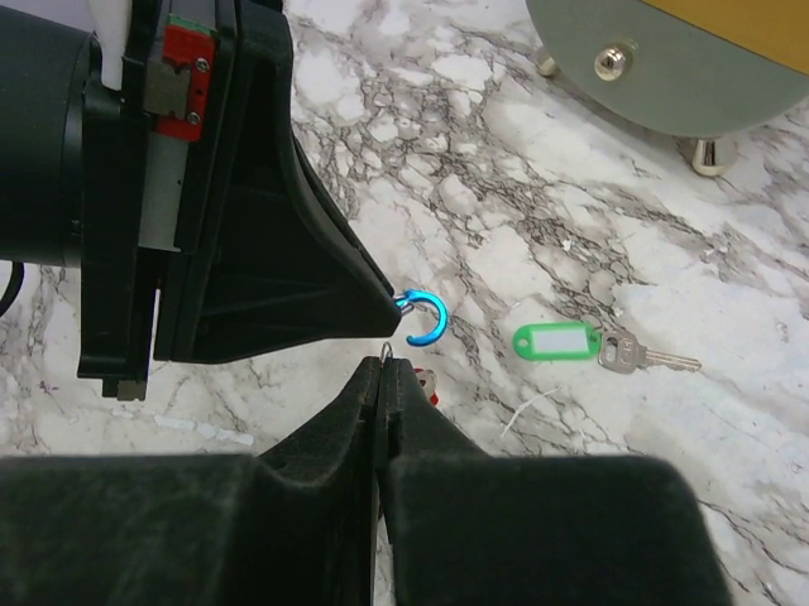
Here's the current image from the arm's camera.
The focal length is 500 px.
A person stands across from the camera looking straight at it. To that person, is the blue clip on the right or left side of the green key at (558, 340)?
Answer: Right
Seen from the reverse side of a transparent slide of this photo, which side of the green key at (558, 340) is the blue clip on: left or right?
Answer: Right
